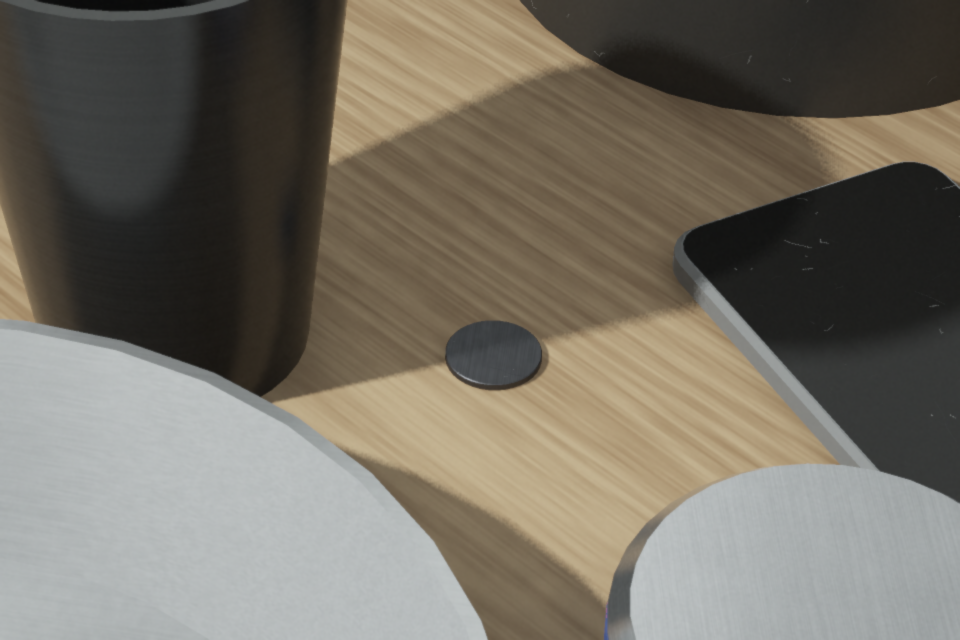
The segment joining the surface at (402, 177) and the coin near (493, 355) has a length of 0.071 m.
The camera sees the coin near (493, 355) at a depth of 0.536 m.
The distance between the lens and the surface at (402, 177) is 0.588 m.
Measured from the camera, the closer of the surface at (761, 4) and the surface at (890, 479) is the surface at (890, 479).
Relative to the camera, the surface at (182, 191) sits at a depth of 0.471 m.
